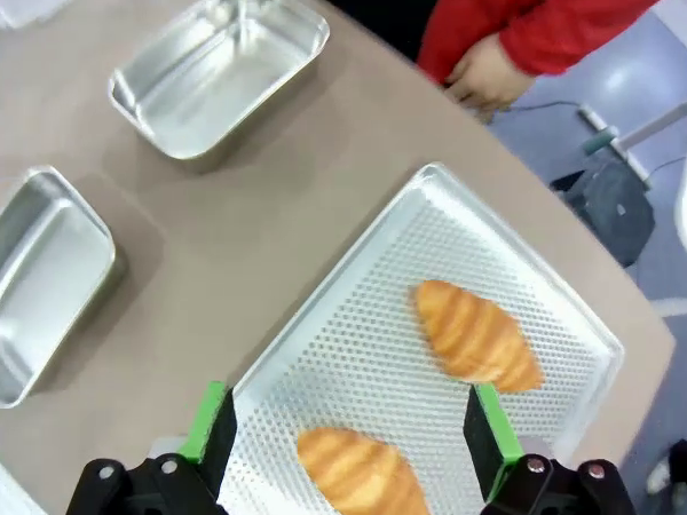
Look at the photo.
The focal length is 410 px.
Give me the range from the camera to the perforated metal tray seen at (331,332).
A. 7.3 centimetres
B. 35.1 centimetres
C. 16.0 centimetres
B. 35.1 centimetres
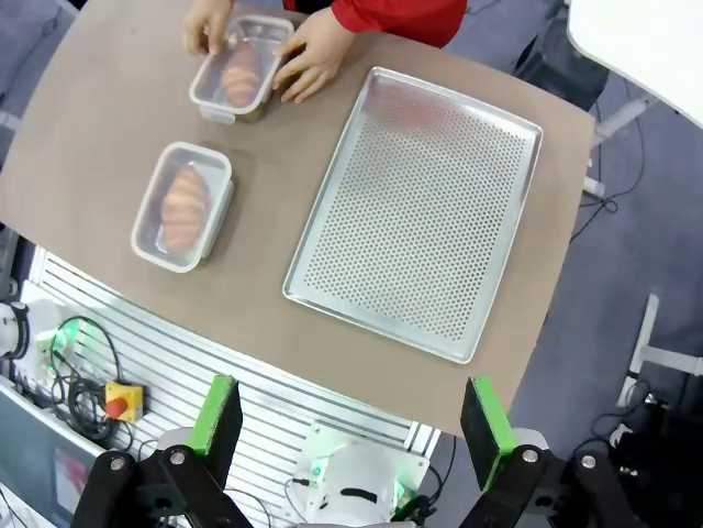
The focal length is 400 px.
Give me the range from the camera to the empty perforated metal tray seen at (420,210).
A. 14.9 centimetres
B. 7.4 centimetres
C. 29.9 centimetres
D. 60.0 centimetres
D. 60.0 centimetres
